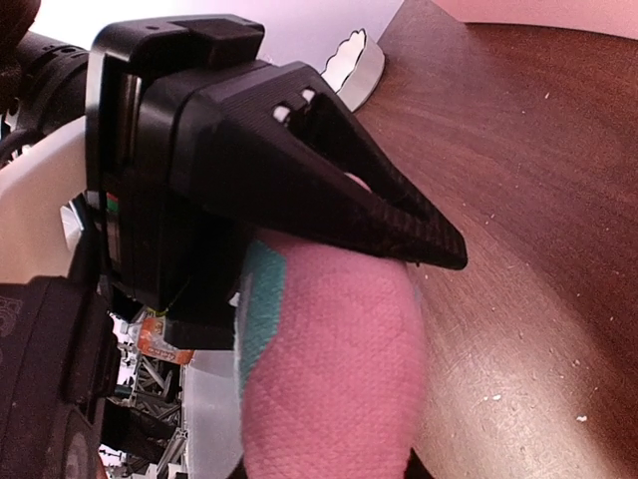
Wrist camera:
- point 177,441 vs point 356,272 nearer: Point 356,272
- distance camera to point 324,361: 0.058 m
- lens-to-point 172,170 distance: 0.062 m
